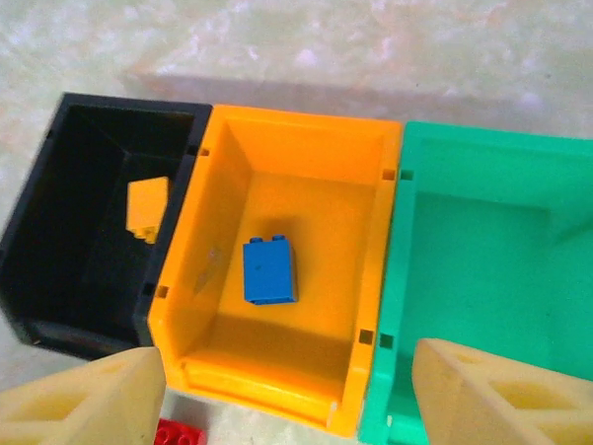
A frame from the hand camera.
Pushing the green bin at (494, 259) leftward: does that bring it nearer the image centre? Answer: yes
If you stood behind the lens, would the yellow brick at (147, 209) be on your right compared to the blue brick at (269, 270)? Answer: no
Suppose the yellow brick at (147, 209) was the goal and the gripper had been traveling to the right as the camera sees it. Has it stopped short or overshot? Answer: overshot
